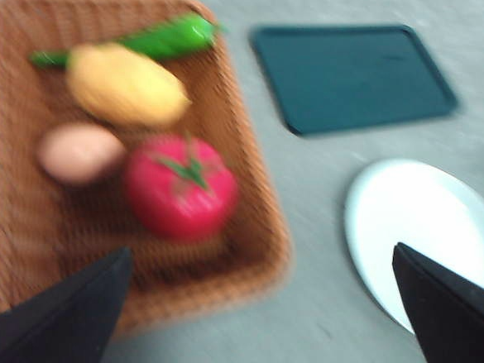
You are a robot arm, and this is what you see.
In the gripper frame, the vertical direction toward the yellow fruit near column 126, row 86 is up.
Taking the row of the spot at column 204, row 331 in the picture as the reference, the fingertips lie above it.
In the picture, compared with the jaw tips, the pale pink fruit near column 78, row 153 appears higher.
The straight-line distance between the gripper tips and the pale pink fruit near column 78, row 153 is 22.6 cm.
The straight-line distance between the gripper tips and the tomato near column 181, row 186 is 15.8 cm.
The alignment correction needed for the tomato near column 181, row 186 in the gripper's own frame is 6.0 cm left and 3.7 cm down.
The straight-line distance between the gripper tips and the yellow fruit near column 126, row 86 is 23.9 cm.
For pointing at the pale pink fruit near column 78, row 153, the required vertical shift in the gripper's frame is down.
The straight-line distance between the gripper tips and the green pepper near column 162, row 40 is 29.4 cm.
